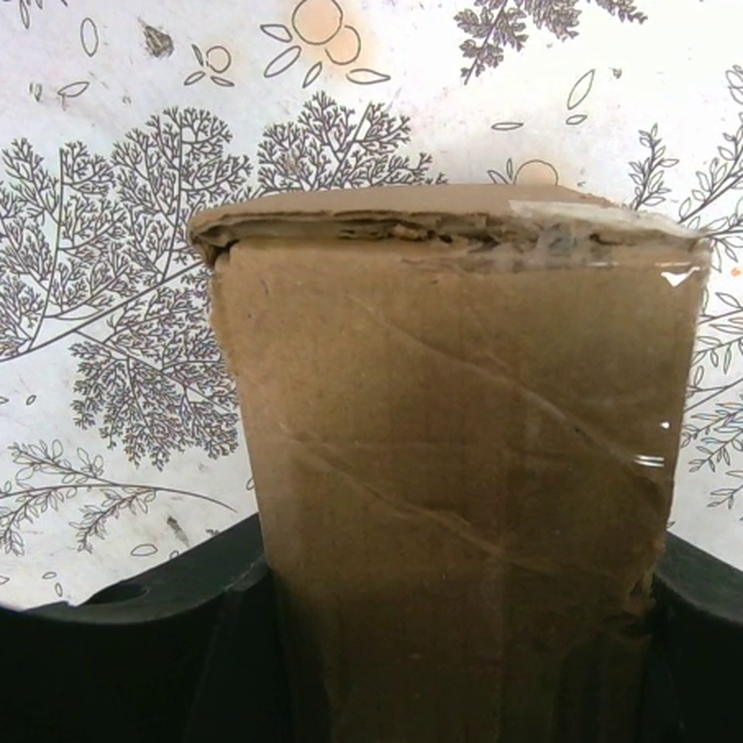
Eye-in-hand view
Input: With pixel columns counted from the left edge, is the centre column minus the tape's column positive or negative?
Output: Negative.
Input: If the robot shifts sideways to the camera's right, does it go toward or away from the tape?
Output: Toward.
